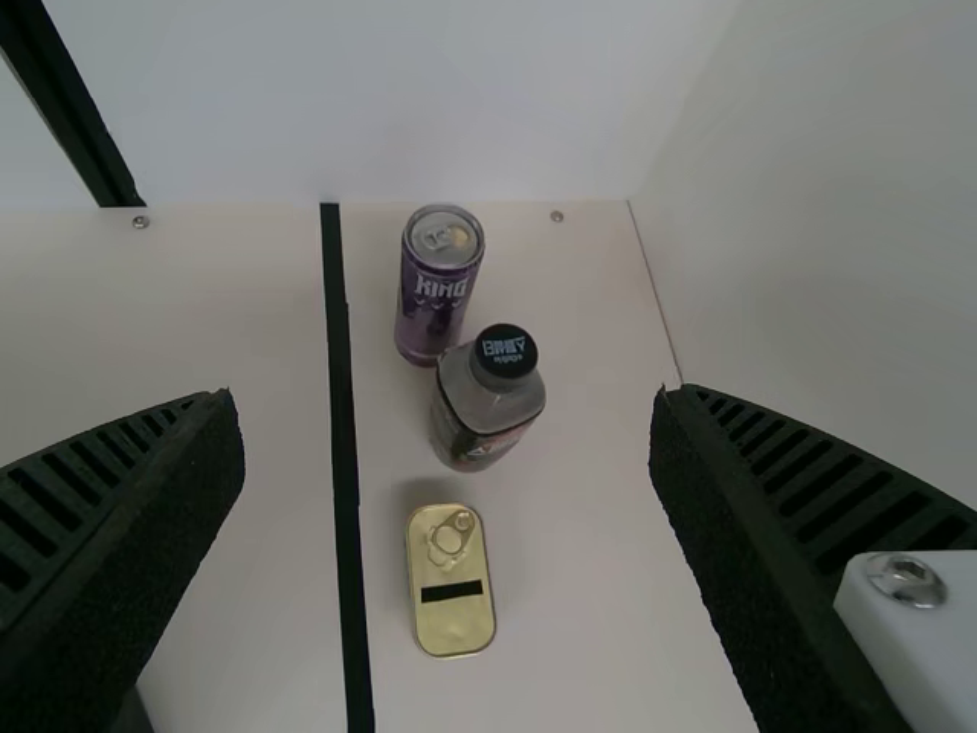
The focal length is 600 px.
1. 0.98 in wide hole, the SPAM tin at column 452, row 608 pass or not
Yes or no?
No.
2. I need the length of the SPAM tin at column 452, row 608. Answer in inches.
3.9
3. So how far away from us is the SPAM tin at column 452, row 608 in this picture in inches?
15.9
